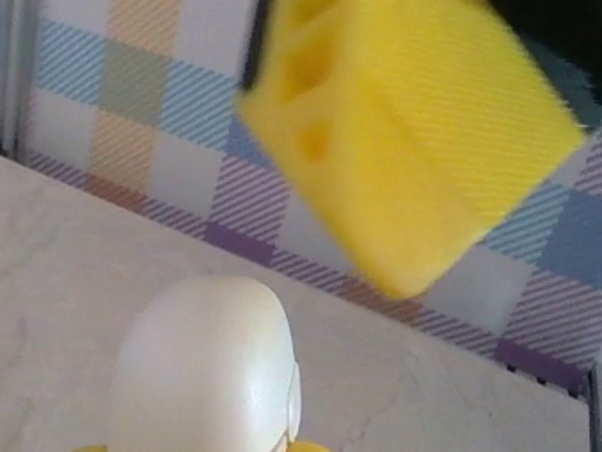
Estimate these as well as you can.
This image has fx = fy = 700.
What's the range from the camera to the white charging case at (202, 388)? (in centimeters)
7.5 cm
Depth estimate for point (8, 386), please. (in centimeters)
49.1 cm
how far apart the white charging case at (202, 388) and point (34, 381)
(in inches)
18.9 in
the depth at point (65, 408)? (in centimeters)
49.0 cm
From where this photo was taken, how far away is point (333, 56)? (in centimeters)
9.0 cm
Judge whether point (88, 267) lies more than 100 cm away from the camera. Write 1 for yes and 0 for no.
0
